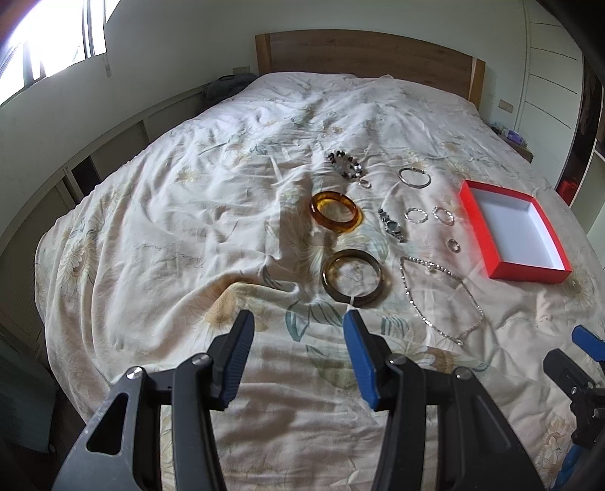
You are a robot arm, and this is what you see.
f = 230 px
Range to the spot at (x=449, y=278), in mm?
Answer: About 257 mm.
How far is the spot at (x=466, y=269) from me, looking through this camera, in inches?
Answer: Its depth is about 11 in.
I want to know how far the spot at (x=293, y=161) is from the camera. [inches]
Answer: The spot at (x=293, y=161) sits about 17 in away.
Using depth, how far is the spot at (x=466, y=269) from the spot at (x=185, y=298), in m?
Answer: 0.37 m or so.
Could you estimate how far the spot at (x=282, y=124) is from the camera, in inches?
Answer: Estimated at 23 in.
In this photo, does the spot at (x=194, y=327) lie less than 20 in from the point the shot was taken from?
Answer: yes
